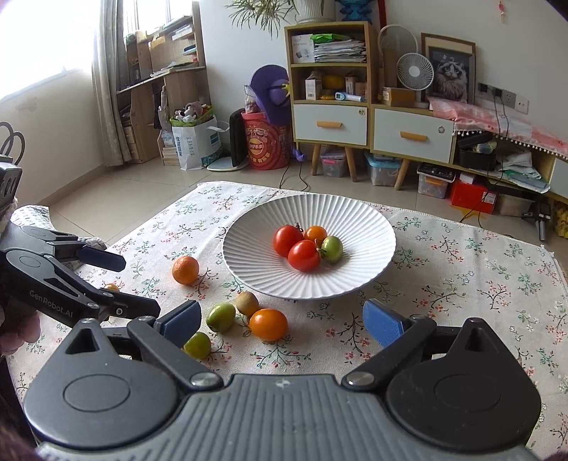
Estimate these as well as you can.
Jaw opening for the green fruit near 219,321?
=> 2.5 cm.
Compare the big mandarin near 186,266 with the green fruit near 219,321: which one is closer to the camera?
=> The green fruit.
